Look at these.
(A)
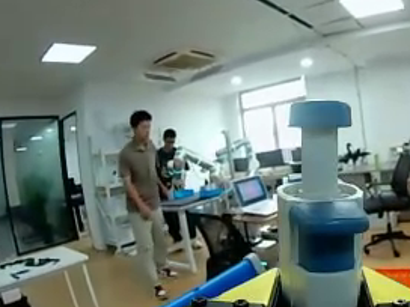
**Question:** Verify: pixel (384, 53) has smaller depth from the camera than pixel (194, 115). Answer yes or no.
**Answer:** yes

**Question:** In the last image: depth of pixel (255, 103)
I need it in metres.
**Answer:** 6.26 m

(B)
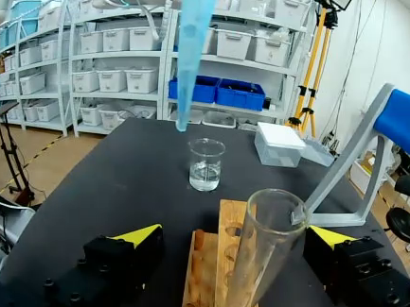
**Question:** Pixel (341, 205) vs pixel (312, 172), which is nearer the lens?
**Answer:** pixel (341, 205)

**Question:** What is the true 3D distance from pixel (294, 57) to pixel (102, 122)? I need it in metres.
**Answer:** 2.24 m

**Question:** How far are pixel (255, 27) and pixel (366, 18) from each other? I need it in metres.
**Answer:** 1.54 m

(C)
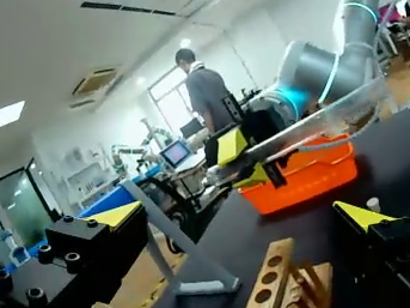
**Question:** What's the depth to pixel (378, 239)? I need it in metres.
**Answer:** 0.06 m

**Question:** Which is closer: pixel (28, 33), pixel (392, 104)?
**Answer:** pixel (392, 104)

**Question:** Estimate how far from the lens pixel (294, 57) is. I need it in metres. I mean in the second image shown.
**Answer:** 1.73 m

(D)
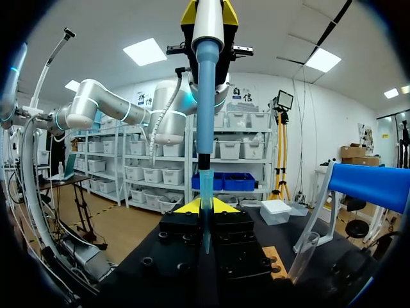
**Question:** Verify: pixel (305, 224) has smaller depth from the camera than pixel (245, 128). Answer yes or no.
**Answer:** yes

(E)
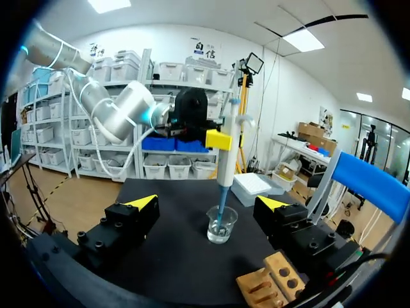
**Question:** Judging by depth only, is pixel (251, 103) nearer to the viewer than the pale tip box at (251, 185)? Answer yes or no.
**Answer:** no

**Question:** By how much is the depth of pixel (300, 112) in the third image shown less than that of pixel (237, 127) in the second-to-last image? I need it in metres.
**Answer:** 1.30 m

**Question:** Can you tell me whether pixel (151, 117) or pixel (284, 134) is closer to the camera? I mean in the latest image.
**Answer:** pixel (151, 117)

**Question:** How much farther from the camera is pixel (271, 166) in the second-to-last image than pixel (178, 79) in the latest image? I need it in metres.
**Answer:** 0.26 m

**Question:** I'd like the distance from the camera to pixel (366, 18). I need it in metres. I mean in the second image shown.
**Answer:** 1.43 m

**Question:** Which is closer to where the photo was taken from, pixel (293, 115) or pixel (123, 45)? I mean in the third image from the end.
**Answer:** pixel (293, 115)

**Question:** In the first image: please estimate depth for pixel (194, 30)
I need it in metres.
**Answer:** 3.50 m

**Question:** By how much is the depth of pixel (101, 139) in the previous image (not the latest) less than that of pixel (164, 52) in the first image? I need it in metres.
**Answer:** 1.44 m

